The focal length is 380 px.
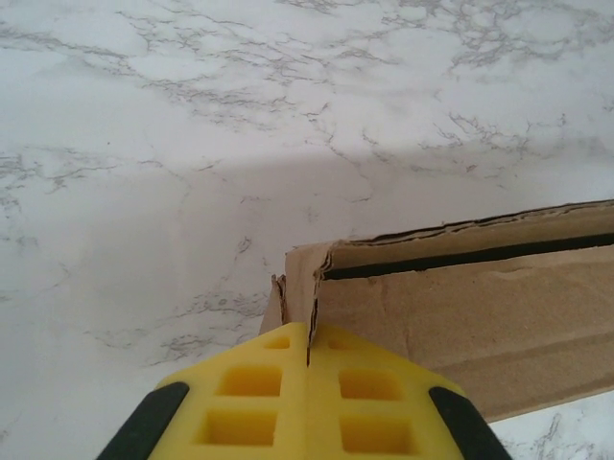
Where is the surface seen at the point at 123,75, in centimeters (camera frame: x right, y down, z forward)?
(-15.4, -13.0, 31.5)

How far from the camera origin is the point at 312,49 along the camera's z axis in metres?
0.371

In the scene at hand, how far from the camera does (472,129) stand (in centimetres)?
37.4

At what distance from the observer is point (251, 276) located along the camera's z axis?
0.889ft

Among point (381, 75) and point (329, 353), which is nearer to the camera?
point (329, 353)

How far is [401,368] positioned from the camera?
0.070m

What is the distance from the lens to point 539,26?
46.8cm

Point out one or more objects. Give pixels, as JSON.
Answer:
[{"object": "box", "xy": [460, 297]}]

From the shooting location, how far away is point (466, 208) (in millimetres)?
334

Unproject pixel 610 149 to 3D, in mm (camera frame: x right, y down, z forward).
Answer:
(333, -86, 406)

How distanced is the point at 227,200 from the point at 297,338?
22.1 centimetres

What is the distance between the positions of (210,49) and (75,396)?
0.974 feet

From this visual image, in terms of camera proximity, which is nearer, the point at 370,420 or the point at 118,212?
the point at 370,420

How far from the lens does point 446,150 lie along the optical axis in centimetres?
35.5

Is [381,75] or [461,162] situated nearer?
[461,162]

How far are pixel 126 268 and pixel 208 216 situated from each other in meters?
0.068

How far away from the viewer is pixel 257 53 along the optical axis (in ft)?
1.163

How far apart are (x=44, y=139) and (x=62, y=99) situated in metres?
0.039
